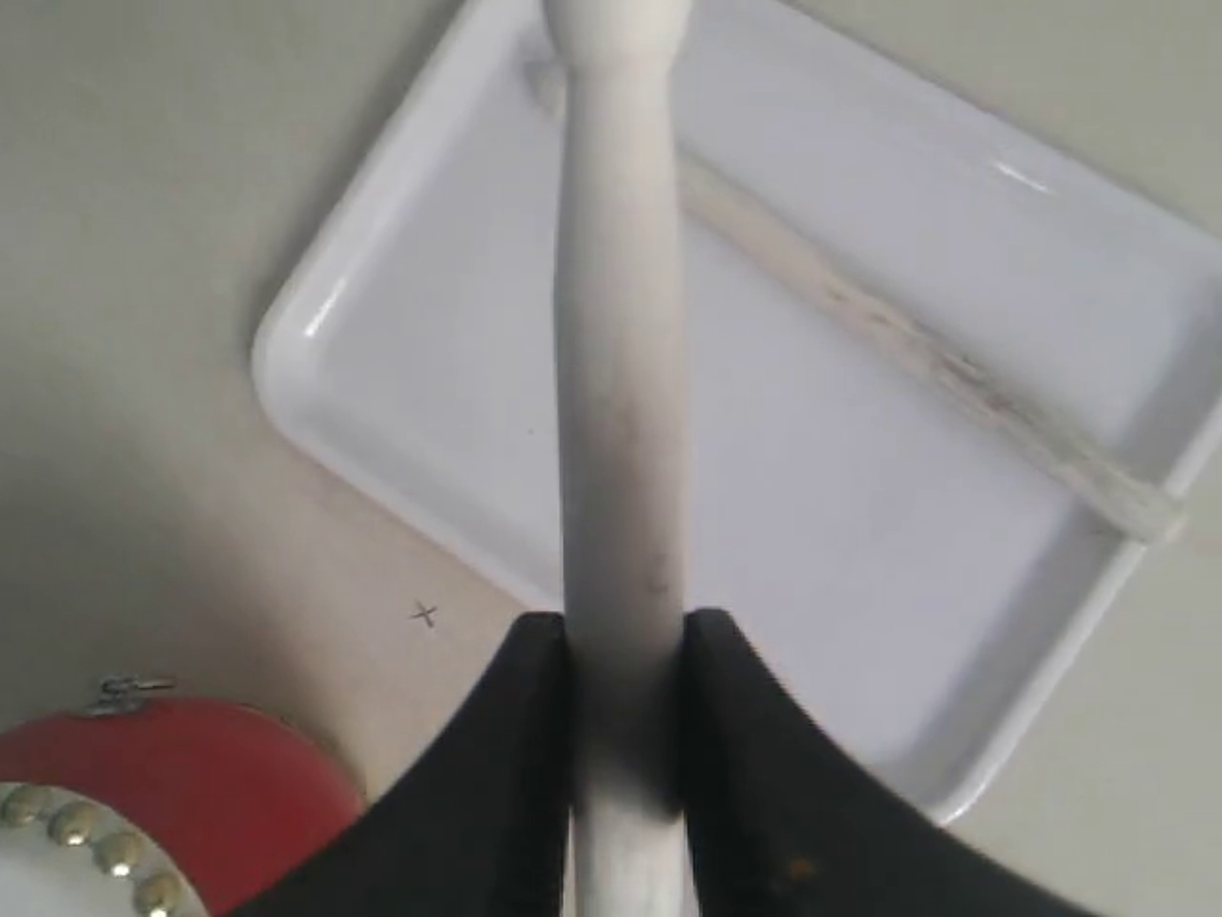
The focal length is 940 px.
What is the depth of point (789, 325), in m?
0.292
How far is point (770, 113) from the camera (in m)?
0.297
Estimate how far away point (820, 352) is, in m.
0.290
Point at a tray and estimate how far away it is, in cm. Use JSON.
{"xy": [913, 577], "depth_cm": 28.1}
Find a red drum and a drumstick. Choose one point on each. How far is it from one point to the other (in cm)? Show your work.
Red drum: pixel (188, 801), depth ≈ 22.6 cm
Drumstick: pixel (1054, 444), depth ≈ 27.7 cm
Difference in the image plane ≈ 24.5 cm
Depth difference = 27.7 - 22.6 = 5.1 cm
Distance = sqrt(difference in the image plane^2 + depth difference^2) = sqrt(24.5^2 + 5.1^2) = 25.0 cm
